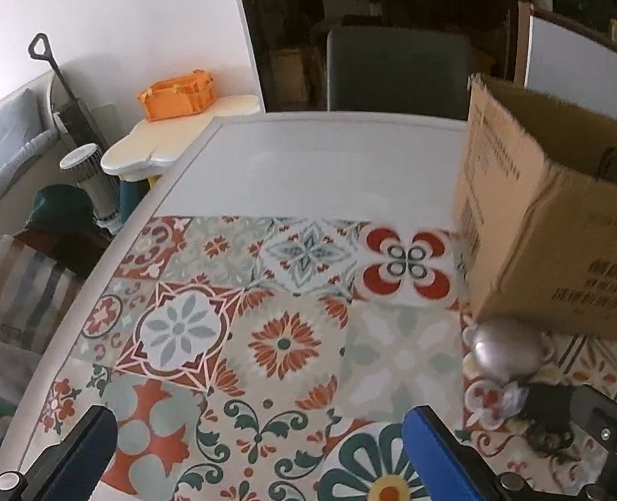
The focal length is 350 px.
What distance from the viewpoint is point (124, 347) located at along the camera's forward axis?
259 millimetres

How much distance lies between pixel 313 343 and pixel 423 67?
78.1 cm

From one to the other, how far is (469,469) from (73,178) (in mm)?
1560

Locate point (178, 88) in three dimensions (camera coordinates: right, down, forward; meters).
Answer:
(-0.495, -0.680, 1.236)

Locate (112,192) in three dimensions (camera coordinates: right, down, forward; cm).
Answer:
(-82.2, -28.1, 130.9)

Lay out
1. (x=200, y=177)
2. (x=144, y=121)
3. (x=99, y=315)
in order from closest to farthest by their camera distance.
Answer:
1. (x=99, y=315)
2. (x=200, y=177)
3. (x=144, y=121)

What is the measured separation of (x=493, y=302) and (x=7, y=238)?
495mm

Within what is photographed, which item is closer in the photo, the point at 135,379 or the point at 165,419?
the point at 165,419

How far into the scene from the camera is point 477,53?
93.2 cm

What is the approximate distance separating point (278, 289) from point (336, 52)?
70.5cm

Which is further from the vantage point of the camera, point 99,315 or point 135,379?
point 99,315

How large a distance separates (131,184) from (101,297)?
1055mm

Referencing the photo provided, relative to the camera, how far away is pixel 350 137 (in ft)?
1.617

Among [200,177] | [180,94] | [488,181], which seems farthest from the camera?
[180,94]

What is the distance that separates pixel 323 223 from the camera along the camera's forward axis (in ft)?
1.163

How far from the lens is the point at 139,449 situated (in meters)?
0.194

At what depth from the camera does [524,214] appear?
0.571 feet

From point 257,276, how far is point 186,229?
0.118 metres

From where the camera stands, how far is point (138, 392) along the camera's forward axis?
22.7cm

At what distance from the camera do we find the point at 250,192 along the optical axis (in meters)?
0.407

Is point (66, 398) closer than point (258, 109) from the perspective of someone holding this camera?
Yes

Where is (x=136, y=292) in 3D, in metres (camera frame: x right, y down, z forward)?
(-0.165, 0.037, 0.305)

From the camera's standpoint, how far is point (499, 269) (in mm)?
209
